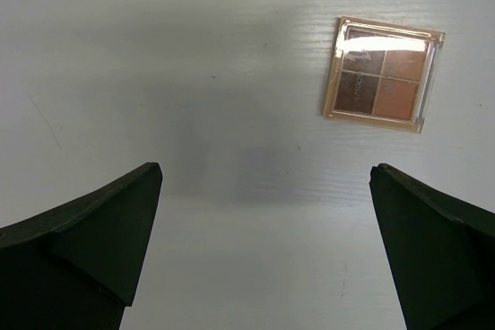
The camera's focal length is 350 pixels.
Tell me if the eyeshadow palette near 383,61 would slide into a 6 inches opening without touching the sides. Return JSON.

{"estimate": true}

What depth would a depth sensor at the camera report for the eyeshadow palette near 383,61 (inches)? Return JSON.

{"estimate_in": 9.1}

